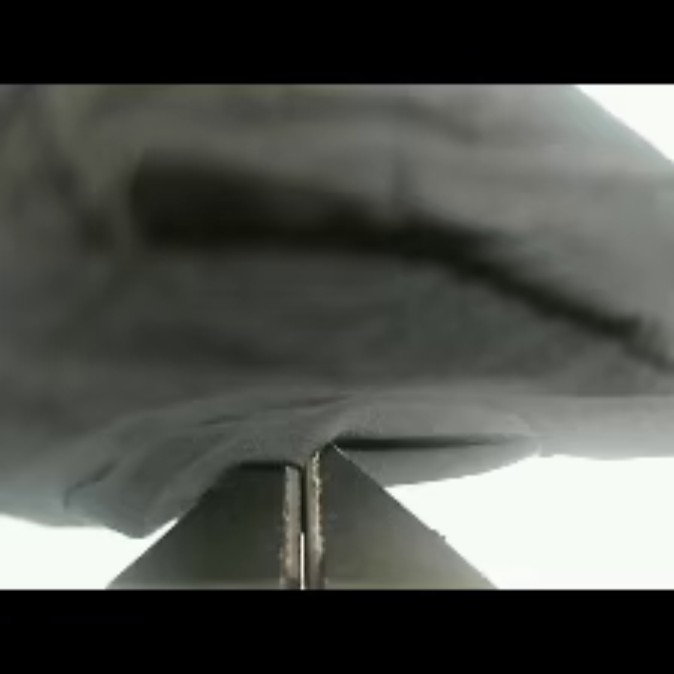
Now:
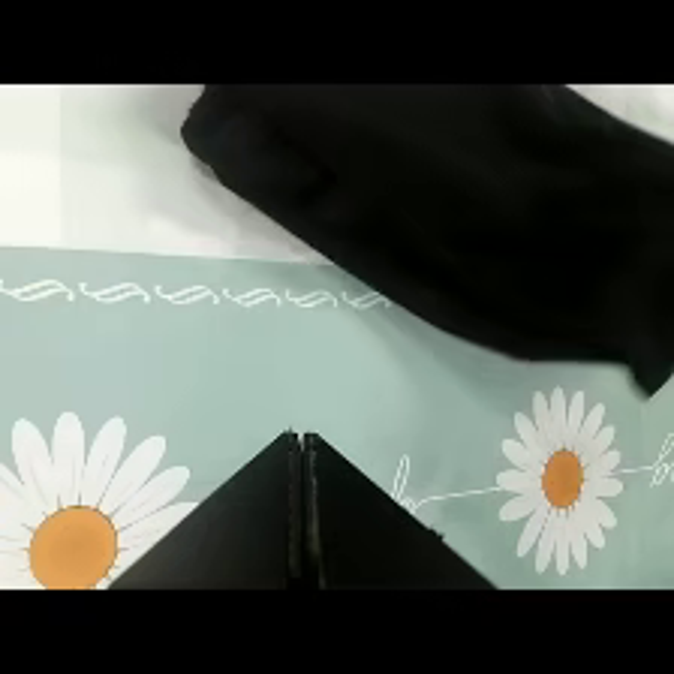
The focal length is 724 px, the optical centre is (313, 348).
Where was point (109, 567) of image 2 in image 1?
out of view
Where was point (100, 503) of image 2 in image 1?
out of view
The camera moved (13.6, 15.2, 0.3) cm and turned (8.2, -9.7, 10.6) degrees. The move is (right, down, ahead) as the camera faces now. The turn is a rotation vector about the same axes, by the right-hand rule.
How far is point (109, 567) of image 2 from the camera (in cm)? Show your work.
Same point in image 1: out of view, so can't triangulate
Depth ≈ 32.3 cm
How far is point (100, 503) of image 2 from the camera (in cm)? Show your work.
Same point in image 1: out of view, so can't triangulate
Depth ≈ 32.2 cm
